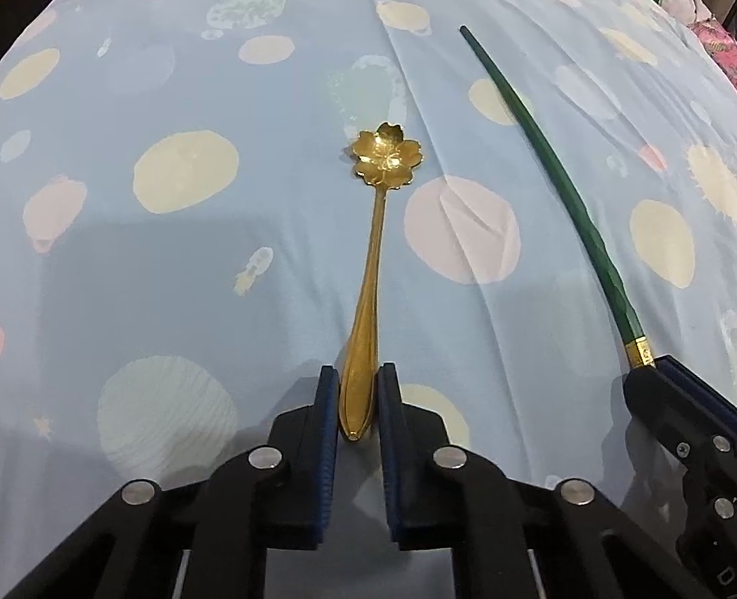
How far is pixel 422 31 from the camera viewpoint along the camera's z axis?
8.27 inches

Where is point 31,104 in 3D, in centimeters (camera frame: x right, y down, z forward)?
(-20.4, -11.4, 17.0)

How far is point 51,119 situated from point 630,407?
307mm

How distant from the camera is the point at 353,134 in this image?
172 mm

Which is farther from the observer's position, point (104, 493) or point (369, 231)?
point (369, 231)

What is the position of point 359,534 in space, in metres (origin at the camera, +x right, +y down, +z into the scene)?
(-0.002, 0.071, 0.111)

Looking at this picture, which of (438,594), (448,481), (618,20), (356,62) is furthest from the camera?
(618,20)

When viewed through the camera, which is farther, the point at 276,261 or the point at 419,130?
the point at 419,130

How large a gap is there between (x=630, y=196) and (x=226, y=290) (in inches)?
7.44

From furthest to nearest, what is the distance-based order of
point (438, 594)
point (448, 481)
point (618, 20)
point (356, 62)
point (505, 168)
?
point (618, 20) → point (356, 62) → point (505, 168) → point (438, 594) → point (448, 481)

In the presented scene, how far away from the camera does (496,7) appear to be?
0.771ft

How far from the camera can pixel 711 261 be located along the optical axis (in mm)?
164

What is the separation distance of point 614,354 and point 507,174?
0.09m

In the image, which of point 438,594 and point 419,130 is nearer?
point 438,594

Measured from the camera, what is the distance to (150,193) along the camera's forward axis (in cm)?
15.1

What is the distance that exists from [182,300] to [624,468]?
0.556 ft

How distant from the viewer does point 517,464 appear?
123mm

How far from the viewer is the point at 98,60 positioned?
185mm

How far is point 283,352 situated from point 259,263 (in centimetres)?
3.4

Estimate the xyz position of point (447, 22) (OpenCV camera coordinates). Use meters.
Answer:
(0.051, -0.172, 0.217)

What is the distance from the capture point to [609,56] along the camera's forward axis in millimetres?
227

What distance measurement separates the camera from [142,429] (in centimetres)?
11.7

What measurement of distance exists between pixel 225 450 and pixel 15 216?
0.485ft
